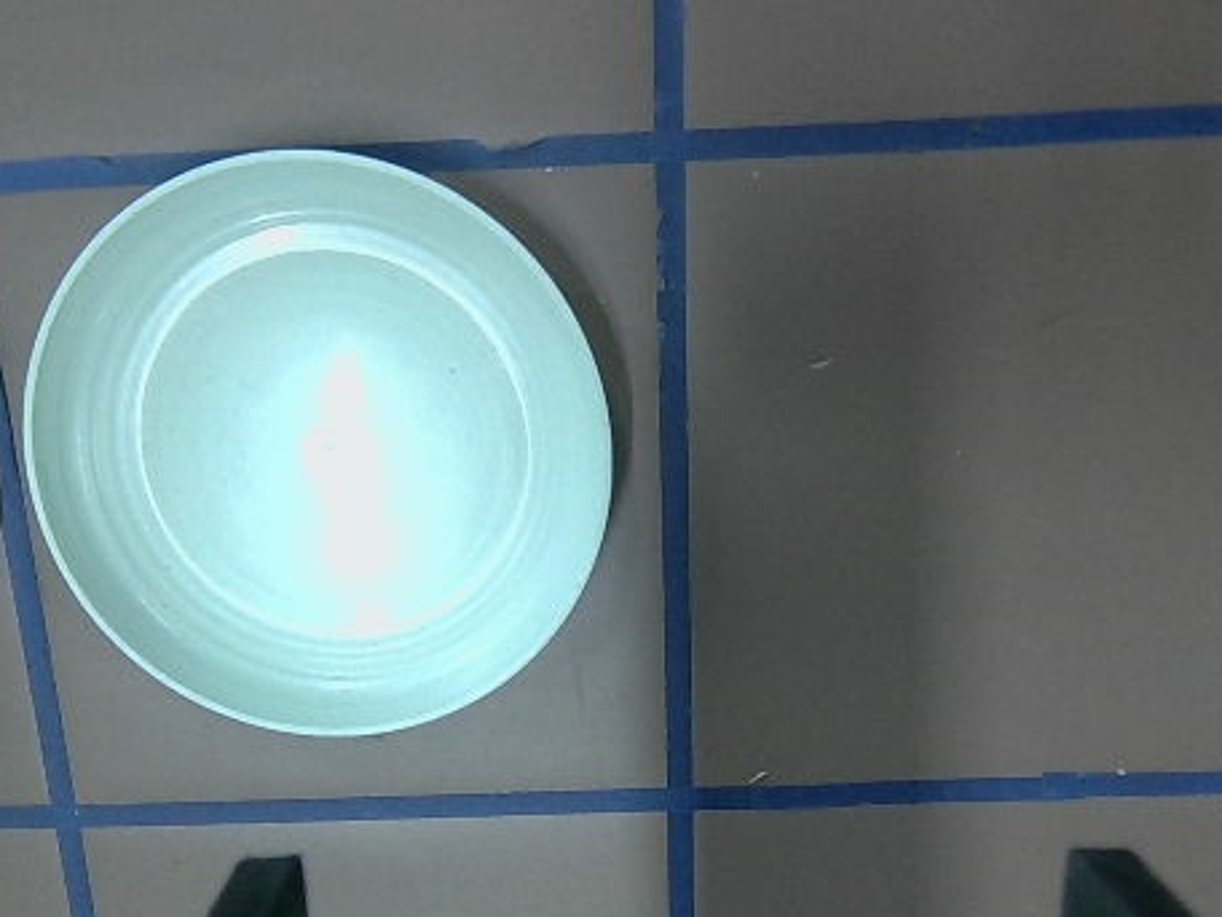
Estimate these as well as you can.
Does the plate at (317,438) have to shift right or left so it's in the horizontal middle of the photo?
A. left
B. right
B
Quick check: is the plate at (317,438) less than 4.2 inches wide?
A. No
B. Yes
A
